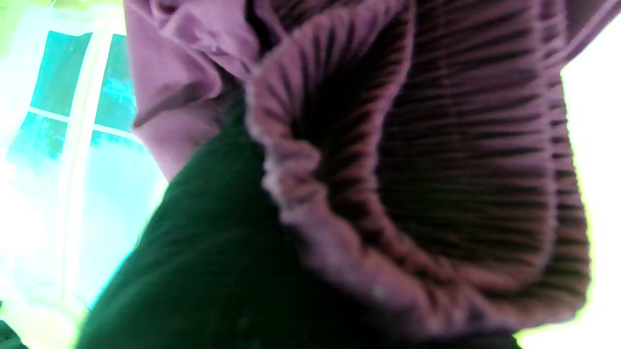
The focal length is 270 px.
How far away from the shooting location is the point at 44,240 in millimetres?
591

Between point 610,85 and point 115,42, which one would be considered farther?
point 115,42

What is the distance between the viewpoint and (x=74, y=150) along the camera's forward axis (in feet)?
2.00

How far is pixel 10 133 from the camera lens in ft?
2.20

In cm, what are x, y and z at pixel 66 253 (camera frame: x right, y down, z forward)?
(-54.1, 18.2, 57.3)

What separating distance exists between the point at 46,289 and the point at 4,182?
308 millimetres

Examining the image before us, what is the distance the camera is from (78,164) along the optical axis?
23.75 inches

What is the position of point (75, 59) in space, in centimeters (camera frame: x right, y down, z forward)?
(-59.8, -27.9, 65.7)

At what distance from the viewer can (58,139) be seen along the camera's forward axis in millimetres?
628

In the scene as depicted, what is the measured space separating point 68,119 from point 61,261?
32.8cm

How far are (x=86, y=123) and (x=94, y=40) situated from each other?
21.8 centimetres

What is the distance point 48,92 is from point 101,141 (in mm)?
241

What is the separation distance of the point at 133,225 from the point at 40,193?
0.29m

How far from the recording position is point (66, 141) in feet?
2.04

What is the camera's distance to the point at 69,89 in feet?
2.12

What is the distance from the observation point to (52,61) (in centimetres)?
67.6

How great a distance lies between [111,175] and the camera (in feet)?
1.89

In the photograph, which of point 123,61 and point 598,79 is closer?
point 598,79

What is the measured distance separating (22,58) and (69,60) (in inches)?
7.34

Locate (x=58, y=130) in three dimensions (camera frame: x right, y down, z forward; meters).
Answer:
(-0.618, -0.097, 0.633)

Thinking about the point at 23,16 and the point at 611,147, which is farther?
the point at 23,16
